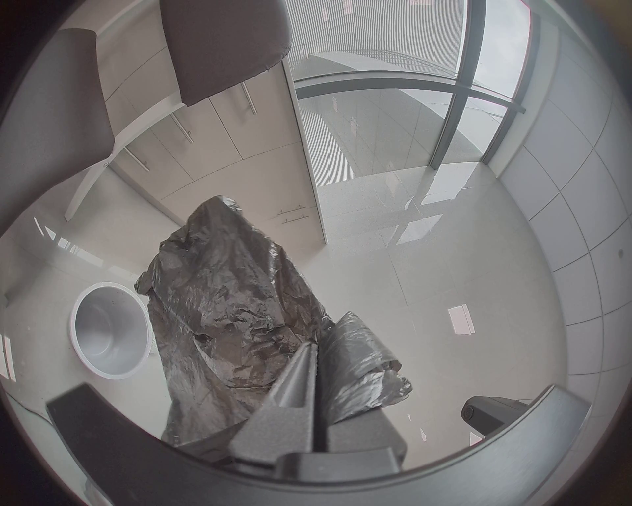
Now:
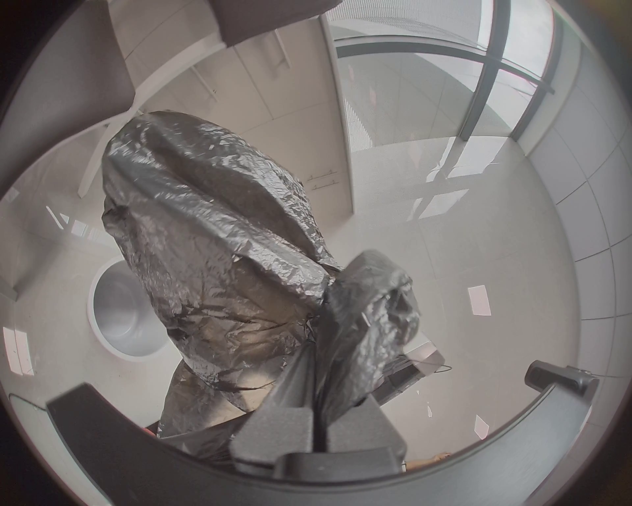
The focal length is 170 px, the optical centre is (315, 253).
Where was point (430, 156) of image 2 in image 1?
[402, 186]
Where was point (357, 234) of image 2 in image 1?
[330, 264]
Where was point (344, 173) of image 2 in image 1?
[313, 207]
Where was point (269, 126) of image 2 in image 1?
[239, 166]
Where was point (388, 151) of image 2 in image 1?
[361, 183]
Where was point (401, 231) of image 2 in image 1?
[373, 259]
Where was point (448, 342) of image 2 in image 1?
[425, 366]
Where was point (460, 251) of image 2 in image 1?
[432, 276]
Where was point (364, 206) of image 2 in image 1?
[337, 237]
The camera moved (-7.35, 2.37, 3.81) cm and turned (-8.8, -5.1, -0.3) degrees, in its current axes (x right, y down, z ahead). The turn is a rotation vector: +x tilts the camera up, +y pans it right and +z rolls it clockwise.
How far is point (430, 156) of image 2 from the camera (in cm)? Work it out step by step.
In image 1: (402, 186)
Lens distortion: too large to triangulate
Estimated depth ≈ 113.8 cm
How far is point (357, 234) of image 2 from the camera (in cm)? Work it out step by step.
In image 1: (330, 264)
Lens distortion: small
Without the rotation = (330, 264) rotated by (8.8, 5.1, 0.3) degrees = (345, 238)
Disparity in x = 345 - 357 = -12 px
Pixels from centre = 345 - 315 = 30 px
Depth = (focal length * move right - pixels from centre * move ahead) / disparity = (170 * (-7.35) - 30 * 3.81) / (-12) = (-1249.5 - 114.3) / (-12) = -1363.8 / (-12) = 113.6 cm
